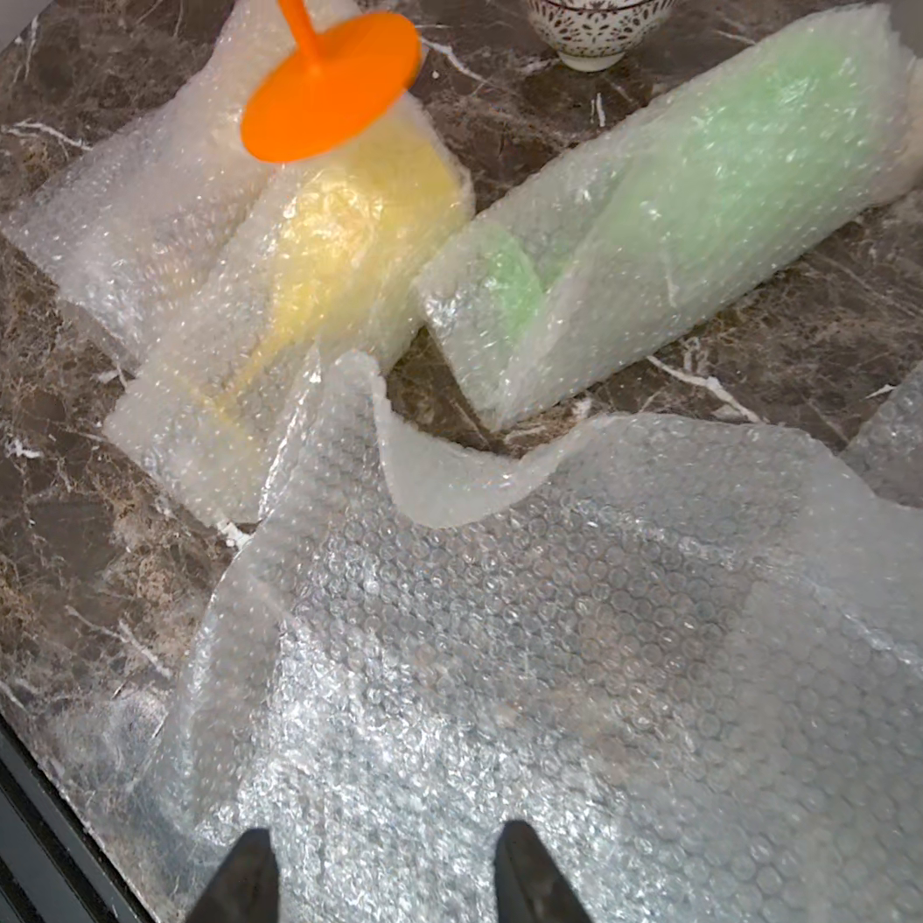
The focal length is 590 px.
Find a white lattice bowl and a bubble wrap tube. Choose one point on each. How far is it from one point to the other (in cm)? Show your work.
White lattice bowl: pixel (582, 41), depth ~ 35.4 cm
Bubble wrap tube: pixel (658, 220), depth ~ 27.0 cm
Offset across the image ~ 14.1 cm
Depth offset = 35.4 - 27.0 = 8.4 cm
Distance = sqrt(offset across the image**2 + depth offset**2) = sqrt(14.1**2 + 8.4**2) = 16.4 cm
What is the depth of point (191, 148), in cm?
33.3
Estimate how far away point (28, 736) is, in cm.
34.0
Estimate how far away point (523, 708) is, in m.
0.296
